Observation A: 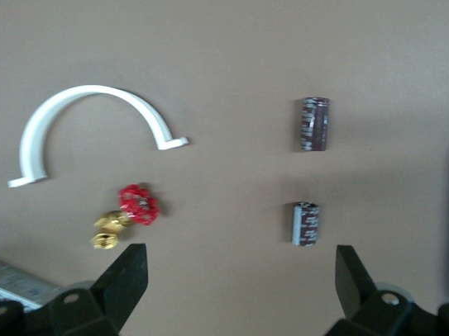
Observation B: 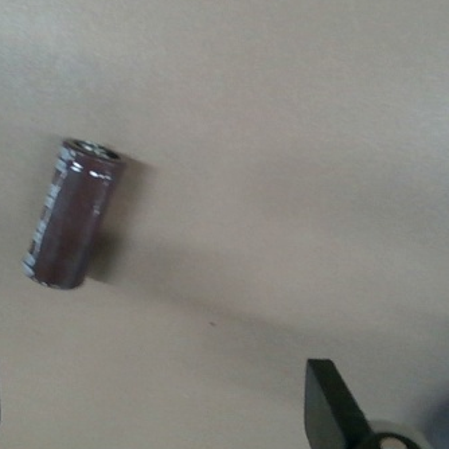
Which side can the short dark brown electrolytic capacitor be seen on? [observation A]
right
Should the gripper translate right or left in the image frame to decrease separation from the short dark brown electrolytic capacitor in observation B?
left
